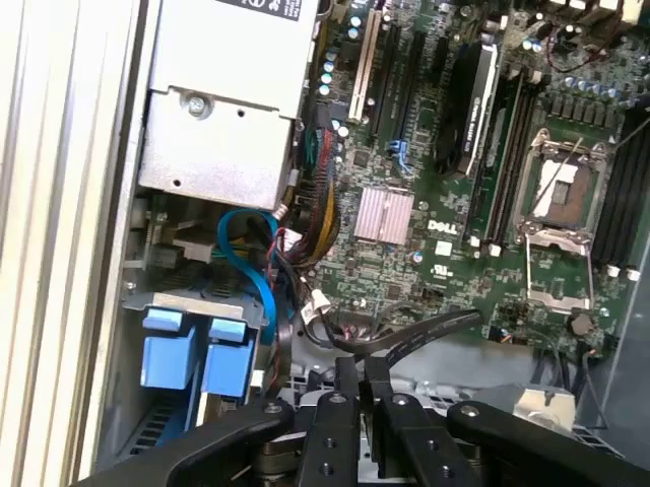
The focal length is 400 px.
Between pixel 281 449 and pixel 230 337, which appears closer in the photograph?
pixel 281 449

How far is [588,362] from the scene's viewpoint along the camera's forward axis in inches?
15.12

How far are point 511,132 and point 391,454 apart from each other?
0.31 meters

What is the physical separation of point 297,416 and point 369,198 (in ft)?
0.78

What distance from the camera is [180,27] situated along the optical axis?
172 mm

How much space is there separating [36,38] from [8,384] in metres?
0.29

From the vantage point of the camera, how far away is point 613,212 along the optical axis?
359 millimetres

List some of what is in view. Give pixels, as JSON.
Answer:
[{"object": "black cable", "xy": [437, 326]}]

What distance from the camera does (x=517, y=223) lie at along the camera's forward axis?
0.35 metres

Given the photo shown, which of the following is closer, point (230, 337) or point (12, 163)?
point (230, 337)

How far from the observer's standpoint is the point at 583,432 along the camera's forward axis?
35.9 cm

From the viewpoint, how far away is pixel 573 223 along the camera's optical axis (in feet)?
1.17

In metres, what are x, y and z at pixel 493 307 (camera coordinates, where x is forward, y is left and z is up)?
(0.362, -0.152, -0.054)

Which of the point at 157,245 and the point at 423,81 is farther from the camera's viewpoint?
the point at 423,81

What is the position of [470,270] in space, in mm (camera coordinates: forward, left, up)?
(354, -128, -20)

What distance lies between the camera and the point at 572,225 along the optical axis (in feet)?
1.17

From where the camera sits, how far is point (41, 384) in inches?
13.49
